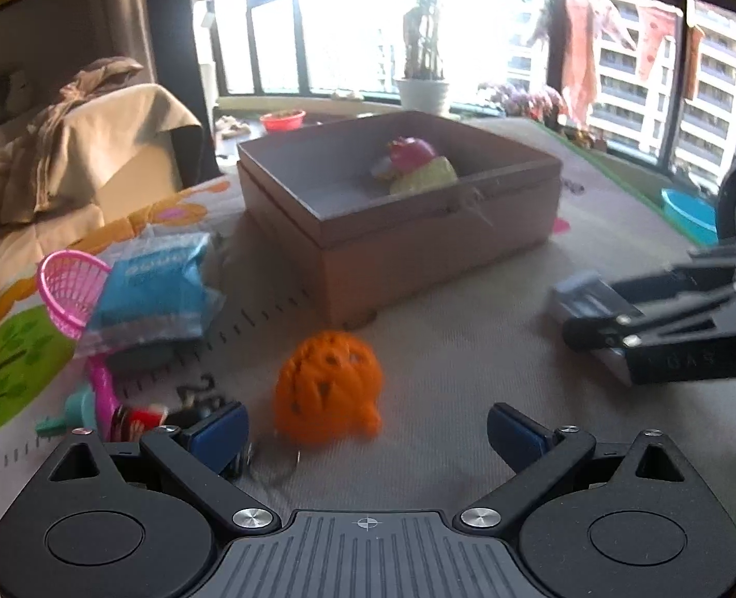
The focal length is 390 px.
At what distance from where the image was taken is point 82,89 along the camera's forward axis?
0.694 metres

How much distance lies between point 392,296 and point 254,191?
139 mm

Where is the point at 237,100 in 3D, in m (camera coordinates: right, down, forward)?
(-1.251, -1.936, 3.253)

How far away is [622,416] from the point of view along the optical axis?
15.6 centimetres

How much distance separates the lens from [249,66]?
3.101m

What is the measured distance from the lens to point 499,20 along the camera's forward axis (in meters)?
1.647

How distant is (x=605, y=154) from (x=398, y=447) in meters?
2.034

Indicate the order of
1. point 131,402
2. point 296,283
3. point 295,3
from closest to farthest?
point 131,402 < point 296,283 < point 295,3

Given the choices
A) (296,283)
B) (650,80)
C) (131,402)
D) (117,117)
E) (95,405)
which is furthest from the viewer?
(650,80)

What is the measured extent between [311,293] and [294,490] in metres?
0.121

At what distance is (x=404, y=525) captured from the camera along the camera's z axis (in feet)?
0.177

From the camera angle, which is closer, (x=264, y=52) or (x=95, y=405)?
(x=95, y=405)

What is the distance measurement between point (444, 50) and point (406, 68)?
23.5cm

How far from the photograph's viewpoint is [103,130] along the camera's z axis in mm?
632

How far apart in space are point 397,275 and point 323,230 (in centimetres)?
5.6

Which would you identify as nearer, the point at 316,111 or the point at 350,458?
the point at 350,458

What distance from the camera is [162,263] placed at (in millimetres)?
198

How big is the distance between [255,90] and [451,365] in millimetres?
3789

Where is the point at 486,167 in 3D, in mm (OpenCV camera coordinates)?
(104, -116, 316)

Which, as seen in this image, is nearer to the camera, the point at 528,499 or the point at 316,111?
the point at 528,499

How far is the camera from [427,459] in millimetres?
152

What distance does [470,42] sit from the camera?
1818 millimetres

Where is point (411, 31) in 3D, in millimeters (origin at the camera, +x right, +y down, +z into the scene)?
(233, -1422, 1695)
